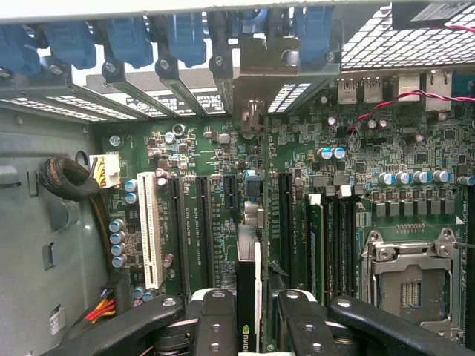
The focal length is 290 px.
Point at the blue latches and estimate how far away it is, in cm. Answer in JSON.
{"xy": [127, 37], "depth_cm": 9.2}
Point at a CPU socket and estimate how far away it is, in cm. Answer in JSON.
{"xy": [408, 277], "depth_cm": 22.3}
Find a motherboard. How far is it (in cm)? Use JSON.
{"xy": [186, 148], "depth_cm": 21.9}
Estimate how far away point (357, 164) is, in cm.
21.8
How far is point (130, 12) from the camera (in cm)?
6.8
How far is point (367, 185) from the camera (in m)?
0.220
